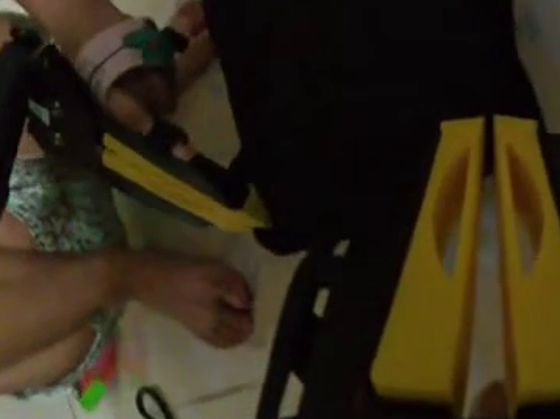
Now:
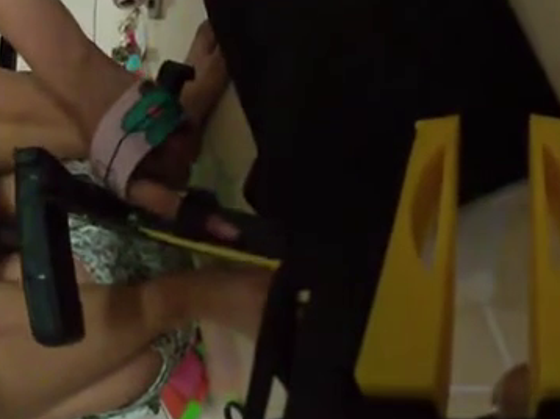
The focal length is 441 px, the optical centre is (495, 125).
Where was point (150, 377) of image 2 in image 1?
[81, 355]
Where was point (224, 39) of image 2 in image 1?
[213, 24]
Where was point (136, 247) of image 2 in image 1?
[80, 220]
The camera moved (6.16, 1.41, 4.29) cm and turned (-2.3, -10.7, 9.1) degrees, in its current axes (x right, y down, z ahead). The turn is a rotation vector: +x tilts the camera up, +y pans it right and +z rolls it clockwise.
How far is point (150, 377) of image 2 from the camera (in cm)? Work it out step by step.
Same point in image 1: (81, 355)
Lens distortion: too large to triangulate
Depth ≈ 44.0 cm
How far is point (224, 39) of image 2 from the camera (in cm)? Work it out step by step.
Same point in image 1: (213, 24)
Lens distortion: too large to triangulate
Depth ≈ 43.2 cm
